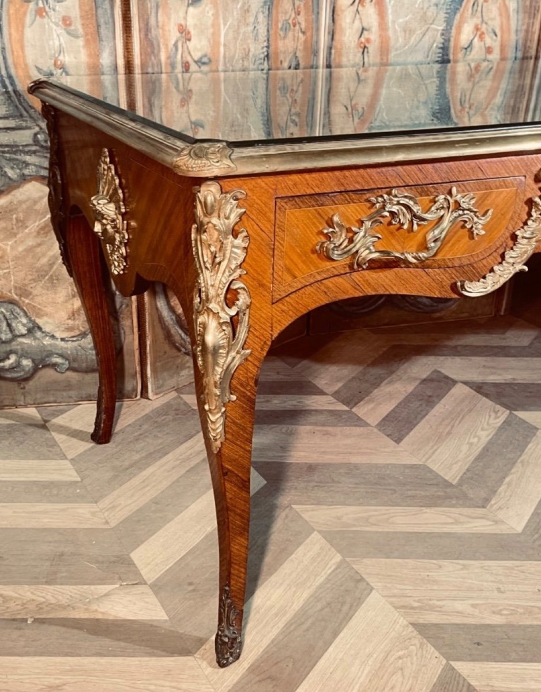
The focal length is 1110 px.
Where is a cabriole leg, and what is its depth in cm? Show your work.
Position in the image: (94, 317)
Edges: (80, 215), (109, 439)
Size in pixels = √((109 − 80)² + (439 − 215)²) = 226 px
True size ≈ 45.2 cm
Depth = focal length × true size ÷ size in pixels = 1110 × 45.2 ÷ 226 = 222.0 cm
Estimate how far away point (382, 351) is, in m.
2.953
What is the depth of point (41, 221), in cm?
234.7
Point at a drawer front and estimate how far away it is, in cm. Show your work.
Position in the image: (391, 229)
Edges: (275, 248), (524, 208)
Size in pixels = √((524 − 275)² + (248 − 208)²) = 252 px
True size ≈ 35.9 cm
Depth = focal length × true size ÷ size in pixels = 1110 × 35.9 ÷ 252 = 158.1 cm
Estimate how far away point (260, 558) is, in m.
2.011
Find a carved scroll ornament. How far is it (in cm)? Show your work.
Position in the image: (212, 300)
Edges: (217, 183), (217, 451)
Size in pixels = 451 − 183 = 268 px
True size ≈ 36.3 cm
Depth = focal length × true size ÷ size in pixels = 1110 × 36.3 ÷ 268 = 150.3 cm
